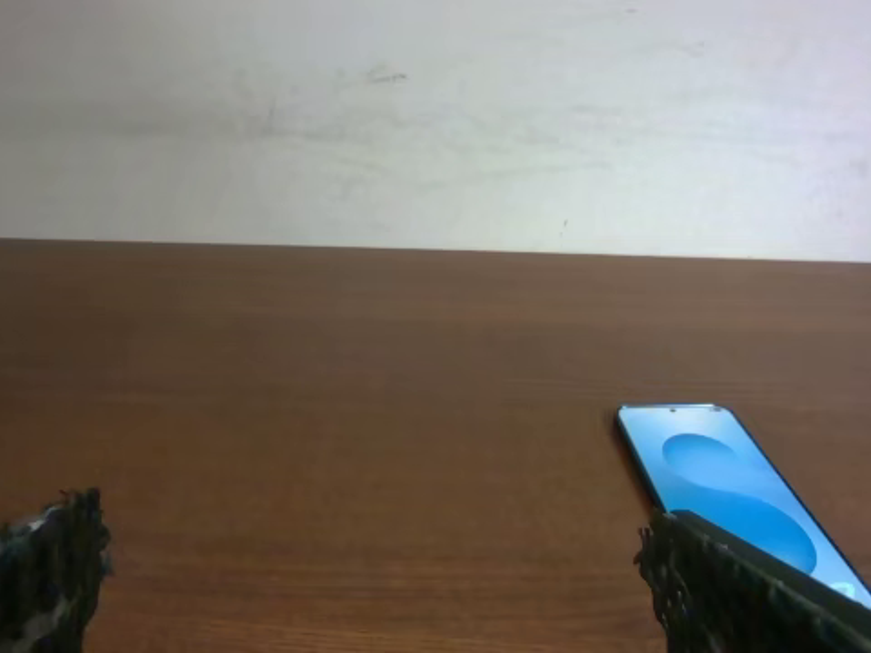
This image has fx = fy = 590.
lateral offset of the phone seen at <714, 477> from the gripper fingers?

18.5 cm right or so.

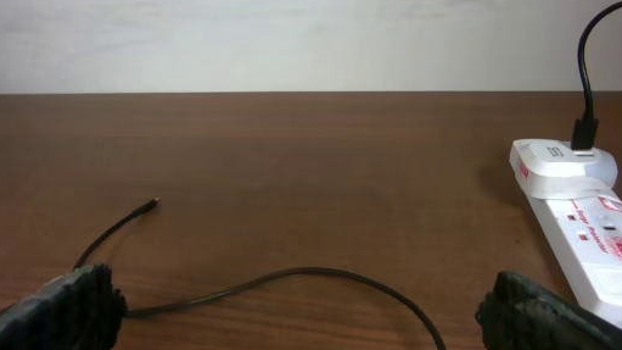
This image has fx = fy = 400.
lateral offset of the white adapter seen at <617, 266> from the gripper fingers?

21.5 cm right or so.

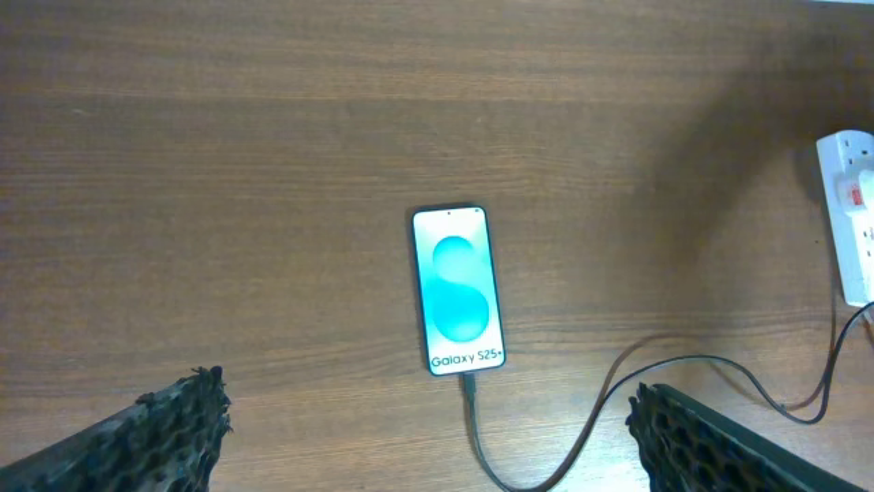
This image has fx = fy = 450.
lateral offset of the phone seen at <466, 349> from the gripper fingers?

2.8 cm right or so.

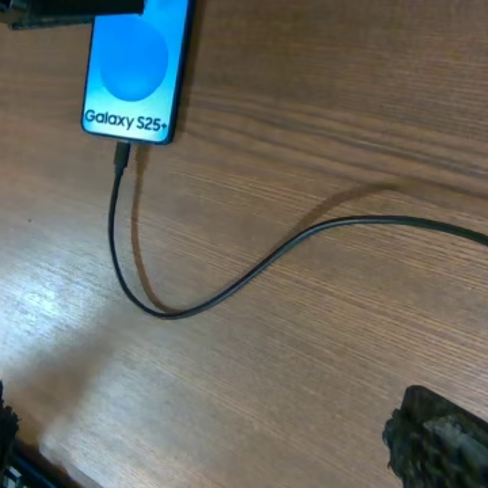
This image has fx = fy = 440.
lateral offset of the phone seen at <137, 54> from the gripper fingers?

5.1 cm left or so.

